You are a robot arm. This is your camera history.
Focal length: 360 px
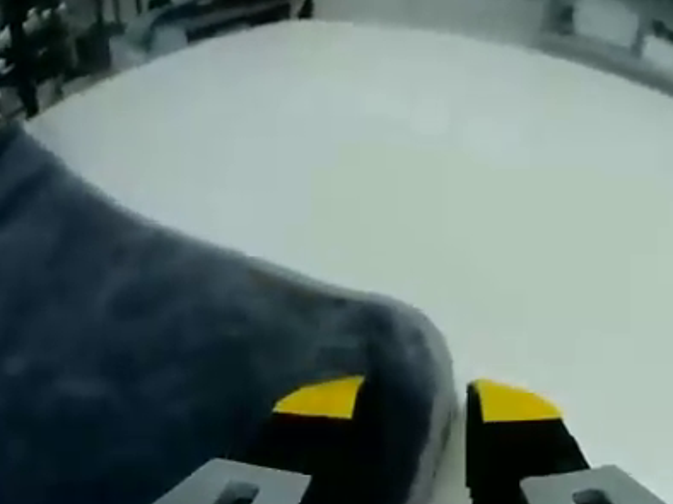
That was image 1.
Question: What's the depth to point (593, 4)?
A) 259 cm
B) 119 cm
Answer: B)

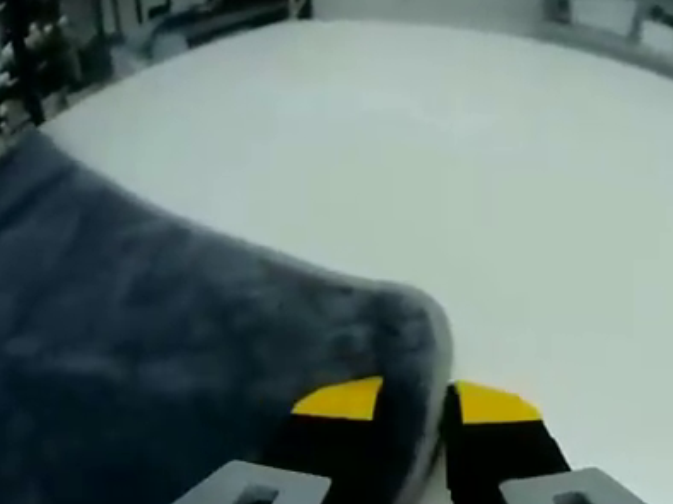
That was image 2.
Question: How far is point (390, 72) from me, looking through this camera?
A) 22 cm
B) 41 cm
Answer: B)

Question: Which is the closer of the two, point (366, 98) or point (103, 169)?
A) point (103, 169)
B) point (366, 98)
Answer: A)

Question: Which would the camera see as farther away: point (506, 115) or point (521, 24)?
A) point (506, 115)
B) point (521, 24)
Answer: B)

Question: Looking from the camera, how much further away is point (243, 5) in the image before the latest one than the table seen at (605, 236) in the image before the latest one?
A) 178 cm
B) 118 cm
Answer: A)

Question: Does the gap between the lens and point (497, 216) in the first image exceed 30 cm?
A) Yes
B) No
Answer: B)

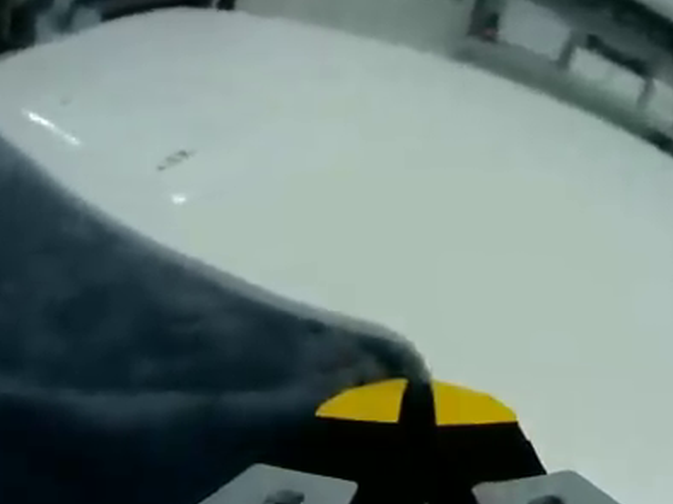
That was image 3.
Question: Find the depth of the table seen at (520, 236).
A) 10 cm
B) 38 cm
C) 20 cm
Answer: C)

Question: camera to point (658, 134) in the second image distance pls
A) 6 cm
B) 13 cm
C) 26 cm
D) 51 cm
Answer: C)

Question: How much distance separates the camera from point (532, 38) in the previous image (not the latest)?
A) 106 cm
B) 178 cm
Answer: B)

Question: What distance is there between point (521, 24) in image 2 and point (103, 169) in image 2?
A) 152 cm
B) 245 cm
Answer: B)

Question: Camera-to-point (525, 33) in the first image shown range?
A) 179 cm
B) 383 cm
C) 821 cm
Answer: A)

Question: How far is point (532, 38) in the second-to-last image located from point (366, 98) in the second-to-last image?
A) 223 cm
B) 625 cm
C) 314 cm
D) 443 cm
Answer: A)

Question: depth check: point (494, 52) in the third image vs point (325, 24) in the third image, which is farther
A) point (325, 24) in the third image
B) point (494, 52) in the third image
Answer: A)

